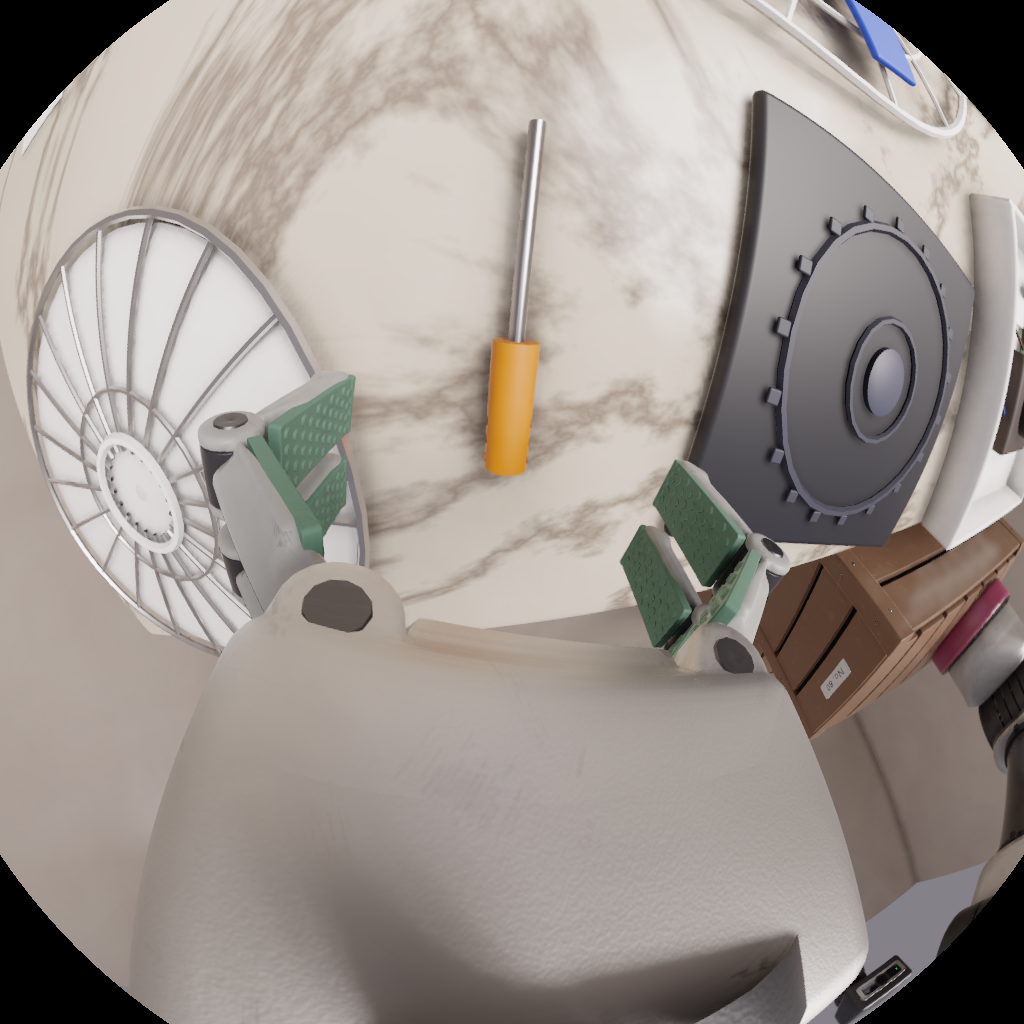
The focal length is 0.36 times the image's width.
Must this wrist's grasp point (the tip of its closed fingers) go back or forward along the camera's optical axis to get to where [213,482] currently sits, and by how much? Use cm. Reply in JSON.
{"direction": "back", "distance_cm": 6.9}

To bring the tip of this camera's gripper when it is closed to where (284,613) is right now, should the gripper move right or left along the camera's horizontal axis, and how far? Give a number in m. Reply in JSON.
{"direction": "left", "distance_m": 0.022}

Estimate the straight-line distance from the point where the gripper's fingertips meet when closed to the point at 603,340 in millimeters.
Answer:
95

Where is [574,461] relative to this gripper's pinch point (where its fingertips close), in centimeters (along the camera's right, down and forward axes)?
(3.7, -1.7, 7.6)

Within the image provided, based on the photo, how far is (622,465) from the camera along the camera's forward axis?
207mm

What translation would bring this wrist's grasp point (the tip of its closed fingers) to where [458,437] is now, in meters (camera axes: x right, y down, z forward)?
(-0.027, -0.028, 0.066)

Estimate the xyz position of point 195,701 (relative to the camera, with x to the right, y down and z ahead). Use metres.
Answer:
(-1.019, 0.610, 0.774)

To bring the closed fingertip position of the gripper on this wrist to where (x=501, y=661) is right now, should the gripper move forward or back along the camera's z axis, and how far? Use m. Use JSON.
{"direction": "back", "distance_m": 0.090}

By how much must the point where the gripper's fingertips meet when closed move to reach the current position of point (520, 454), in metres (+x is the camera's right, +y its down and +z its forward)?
(0.006, -0.017, 0.052)

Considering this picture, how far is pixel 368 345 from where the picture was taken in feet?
0.54

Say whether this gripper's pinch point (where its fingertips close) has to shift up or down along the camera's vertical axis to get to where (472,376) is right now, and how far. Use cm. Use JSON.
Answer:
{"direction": "up", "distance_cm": 5.6}

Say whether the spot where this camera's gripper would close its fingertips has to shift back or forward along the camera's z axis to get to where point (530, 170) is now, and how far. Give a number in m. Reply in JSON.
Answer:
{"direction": "back", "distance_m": 0.019}

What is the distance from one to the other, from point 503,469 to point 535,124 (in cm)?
16.9

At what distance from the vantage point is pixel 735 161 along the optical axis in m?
0.10

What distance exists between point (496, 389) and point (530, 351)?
2.3 centimetres

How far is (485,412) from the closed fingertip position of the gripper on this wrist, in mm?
72

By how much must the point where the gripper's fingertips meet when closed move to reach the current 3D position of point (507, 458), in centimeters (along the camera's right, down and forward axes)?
(0.0, -1.4, 5.0)

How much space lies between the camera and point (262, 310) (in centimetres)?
14.2

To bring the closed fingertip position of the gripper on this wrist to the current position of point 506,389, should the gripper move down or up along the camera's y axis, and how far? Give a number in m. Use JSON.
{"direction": "up", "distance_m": 0.043}

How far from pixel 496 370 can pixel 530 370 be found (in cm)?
1.5
